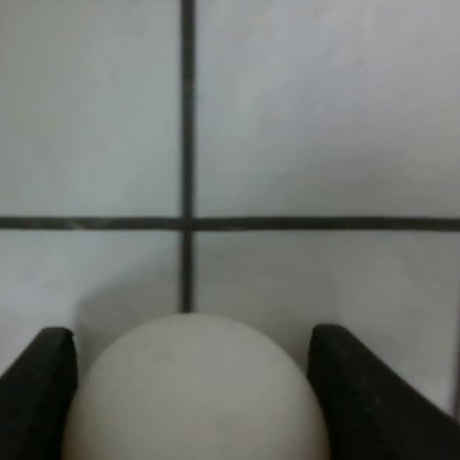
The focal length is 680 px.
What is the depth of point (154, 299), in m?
0.118
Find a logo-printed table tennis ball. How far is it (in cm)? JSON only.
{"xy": [194, 393], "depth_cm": 8.8}
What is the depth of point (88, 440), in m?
0.088
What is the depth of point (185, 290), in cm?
11.8
